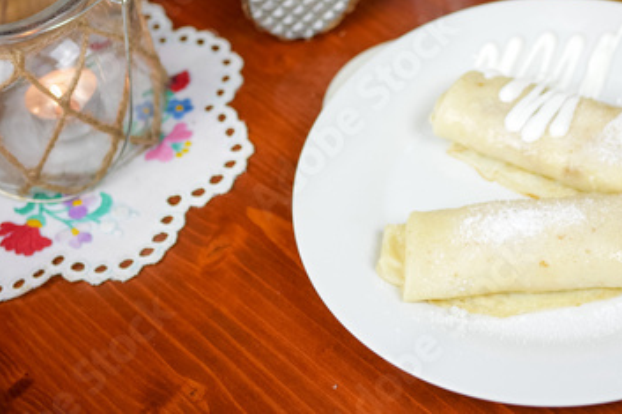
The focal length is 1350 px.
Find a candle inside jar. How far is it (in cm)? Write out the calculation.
Pixel: (59, 90)
Edges: (27, 106), (96, 78)
Span in the image = sqrt((96 - 27)**2 + (106 - 78)**2) = 74 px
True span ~ 4.1 cm
Depth = focal length * true span / span in the image = 1350 * 4.1 / 74 = 74.8 cm
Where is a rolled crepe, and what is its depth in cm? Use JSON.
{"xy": [540, 249], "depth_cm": 66.5}
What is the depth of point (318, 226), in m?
0.697
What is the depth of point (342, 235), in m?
0.696
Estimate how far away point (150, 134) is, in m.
0.780
